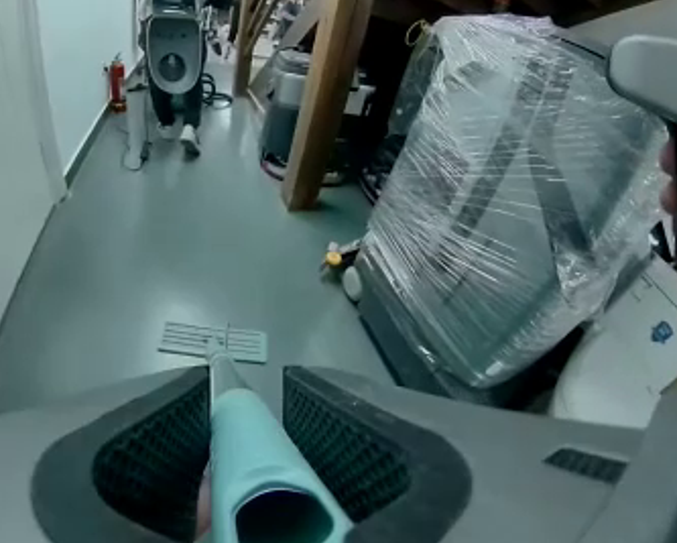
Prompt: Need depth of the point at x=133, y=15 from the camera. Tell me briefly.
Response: About 7.6 feet.

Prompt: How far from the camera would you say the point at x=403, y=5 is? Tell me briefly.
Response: Close to 5.0 feet.

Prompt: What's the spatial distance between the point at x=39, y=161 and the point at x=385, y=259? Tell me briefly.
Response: They're about 5.6 feet apart.

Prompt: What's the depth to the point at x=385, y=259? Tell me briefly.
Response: I'd say 4.1 feet.

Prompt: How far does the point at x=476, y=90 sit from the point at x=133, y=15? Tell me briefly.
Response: I get 13.2 feet.

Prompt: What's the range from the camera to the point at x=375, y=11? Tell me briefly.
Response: The camera is 4.9 feet from the point at x=375, y=11.

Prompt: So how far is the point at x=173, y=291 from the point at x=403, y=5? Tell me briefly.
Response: The distance is about 6.9 feet.

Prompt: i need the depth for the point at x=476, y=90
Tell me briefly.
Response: The depth is 2.6 feet.

